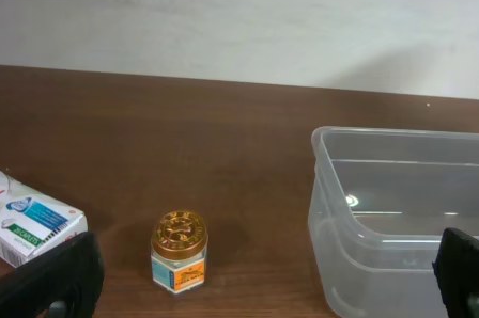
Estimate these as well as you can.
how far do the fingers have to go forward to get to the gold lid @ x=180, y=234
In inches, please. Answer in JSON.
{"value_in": 4.5}
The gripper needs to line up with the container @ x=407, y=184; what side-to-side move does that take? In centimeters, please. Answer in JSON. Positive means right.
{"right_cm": 13.5}
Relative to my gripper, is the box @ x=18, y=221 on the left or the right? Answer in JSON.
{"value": "left"}
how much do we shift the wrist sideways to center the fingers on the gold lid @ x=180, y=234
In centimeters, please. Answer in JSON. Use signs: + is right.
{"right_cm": -6.5}
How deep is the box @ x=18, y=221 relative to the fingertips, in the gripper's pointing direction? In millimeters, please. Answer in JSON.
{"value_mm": 128}
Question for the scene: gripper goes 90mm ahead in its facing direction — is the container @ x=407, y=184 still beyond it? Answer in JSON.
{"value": true}
